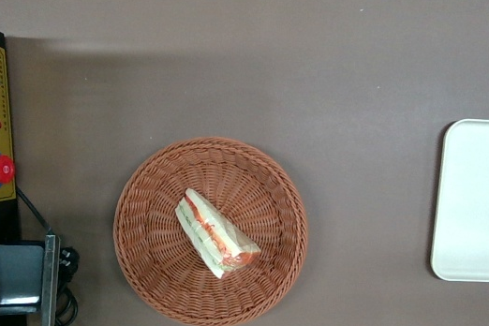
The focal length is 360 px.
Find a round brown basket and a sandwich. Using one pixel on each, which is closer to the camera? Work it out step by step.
Round brown basket: at (149, 254), depth ≈ 59.3 cm
Sandwich: at (214, 233), depth ≈ 51.1 cm
Compare the depths: 51.1 < 59.3
Closer to the camera: sandwich
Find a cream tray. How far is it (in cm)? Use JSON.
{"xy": [480, 254], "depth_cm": 60.1}
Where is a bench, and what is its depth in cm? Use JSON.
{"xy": [339, 65], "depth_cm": 57.2}
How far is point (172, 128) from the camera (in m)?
0.582
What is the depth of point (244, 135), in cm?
58.3
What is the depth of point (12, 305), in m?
0.508
